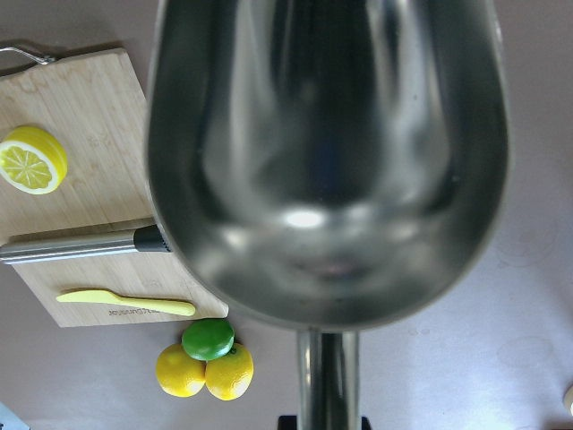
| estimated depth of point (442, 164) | 15 centimeters |
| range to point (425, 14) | 15 centimeters |
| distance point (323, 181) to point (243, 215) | 3 centimeters |
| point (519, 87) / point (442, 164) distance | 25 centimeters |
